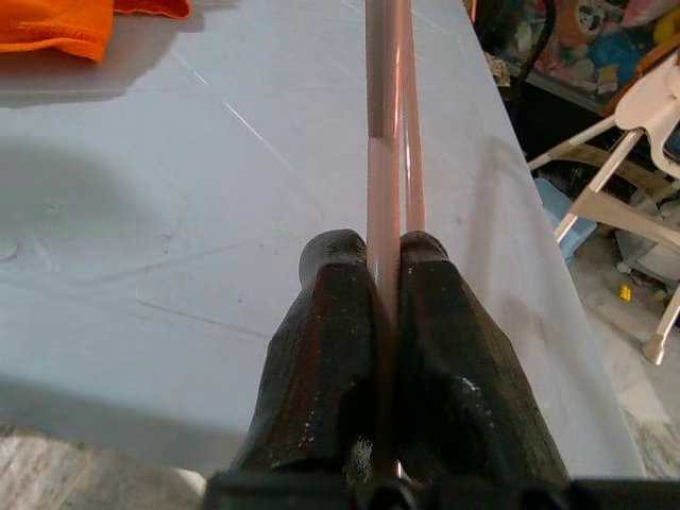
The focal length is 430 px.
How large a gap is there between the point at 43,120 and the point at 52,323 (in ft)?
0.32

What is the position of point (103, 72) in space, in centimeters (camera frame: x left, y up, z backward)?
(11.5, 8.7, -21.2)

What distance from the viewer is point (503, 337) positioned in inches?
2.64

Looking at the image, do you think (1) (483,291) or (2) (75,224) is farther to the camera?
(1) (483,291)

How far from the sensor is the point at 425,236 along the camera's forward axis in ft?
0.30

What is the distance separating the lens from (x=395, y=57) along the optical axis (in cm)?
8.7

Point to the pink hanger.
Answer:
(384, 96)

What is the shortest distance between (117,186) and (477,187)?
19.0cm

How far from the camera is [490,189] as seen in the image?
261 millimetres

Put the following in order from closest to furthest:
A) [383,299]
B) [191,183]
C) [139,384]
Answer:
[383,299] < [139,384] < [191,183]

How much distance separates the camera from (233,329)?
14.3 cm

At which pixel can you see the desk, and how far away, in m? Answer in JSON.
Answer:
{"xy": [160, 214], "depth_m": 0.165}

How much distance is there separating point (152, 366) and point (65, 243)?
54 millimetres

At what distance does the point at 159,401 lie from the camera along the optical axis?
0.399 feet

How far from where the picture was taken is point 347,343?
6.1 centimetres

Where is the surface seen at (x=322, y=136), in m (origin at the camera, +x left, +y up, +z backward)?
(0.009, 0.063, -0.239)

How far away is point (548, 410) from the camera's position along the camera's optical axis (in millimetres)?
163

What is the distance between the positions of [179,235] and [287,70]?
0.531 ft

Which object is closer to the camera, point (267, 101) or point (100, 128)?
point (100, 128)
